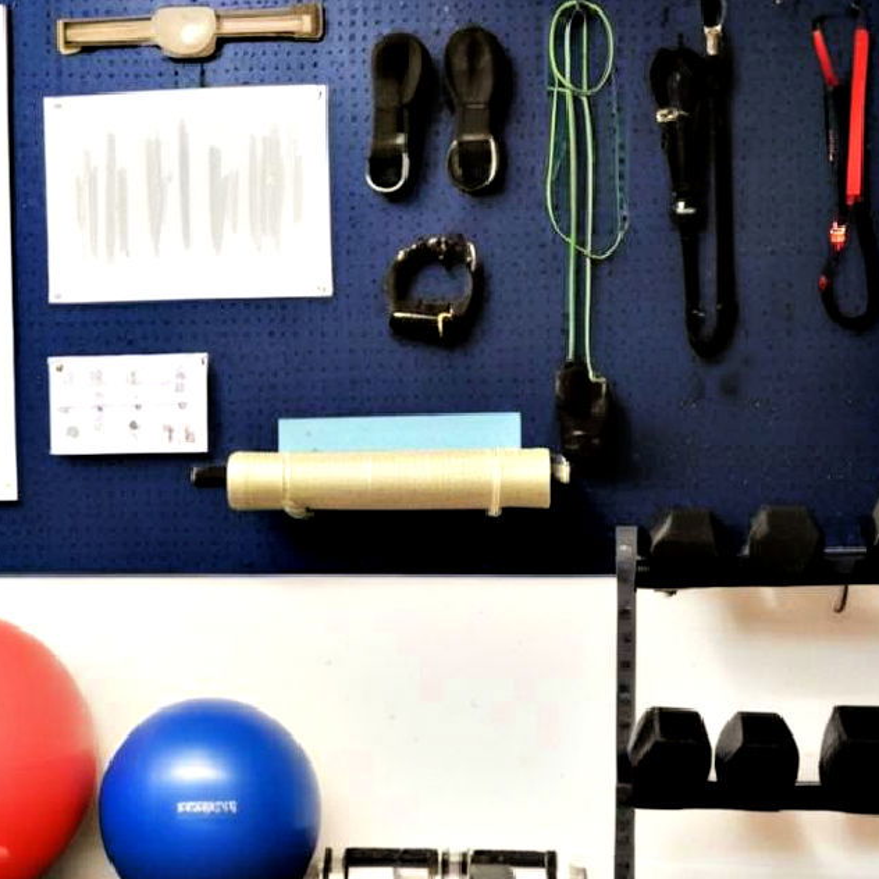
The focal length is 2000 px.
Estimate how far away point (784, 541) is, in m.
3.746
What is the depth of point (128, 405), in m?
4.496
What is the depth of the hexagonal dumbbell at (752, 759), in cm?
376.2
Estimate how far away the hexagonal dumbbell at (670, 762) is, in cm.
379.3
